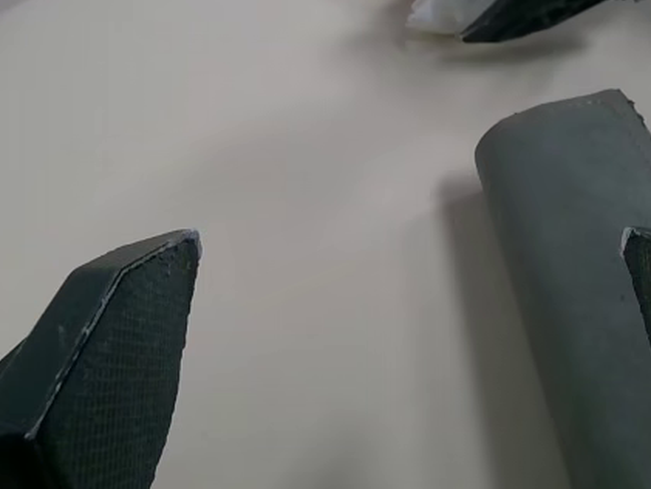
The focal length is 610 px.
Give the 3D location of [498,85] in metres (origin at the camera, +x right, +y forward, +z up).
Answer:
(0.080, 0.273, 0.073)

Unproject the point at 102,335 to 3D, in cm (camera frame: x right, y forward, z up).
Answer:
(-2.5, 7.0, -1.0)

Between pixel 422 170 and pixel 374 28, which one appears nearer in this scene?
pixel 422 170

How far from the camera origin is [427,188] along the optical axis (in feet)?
0.763

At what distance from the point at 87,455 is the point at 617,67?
0.283 metres

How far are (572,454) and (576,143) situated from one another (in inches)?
3.83

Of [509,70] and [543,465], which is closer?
[543,465]

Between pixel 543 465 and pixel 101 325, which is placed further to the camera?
pixel 543 465

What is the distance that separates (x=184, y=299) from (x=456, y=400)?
100 mm

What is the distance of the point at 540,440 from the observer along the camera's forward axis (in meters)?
0.160

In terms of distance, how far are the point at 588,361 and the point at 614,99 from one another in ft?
0.337

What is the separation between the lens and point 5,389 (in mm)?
63

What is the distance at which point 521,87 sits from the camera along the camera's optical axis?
0.270 meters

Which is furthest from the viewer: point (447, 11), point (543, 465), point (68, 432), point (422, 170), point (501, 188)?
point (447, 11)

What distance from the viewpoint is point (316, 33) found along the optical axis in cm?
32.9

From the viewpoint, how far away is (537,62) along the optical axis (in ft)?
0.928

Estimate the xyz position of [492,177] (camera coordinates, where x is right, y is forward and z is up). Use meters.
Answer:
(0.056, 0.202, 0.023)

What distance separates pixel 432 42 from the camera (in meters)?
0.308

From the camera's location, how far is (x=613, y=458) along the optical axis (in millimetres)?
128

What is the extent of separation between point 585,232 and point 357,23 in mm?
211

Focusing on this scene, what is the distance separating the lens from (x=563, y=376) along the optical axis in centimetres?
14.7

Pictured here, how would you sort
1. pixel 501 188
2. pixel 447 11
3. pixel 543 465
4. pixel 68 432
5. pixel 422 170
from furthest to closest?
pixel 447 11 → pixel 422 170 → pixel 501 188 → pixel 543 465 → pixel 68 432

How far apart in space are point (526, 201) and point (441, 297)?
0.040 metres
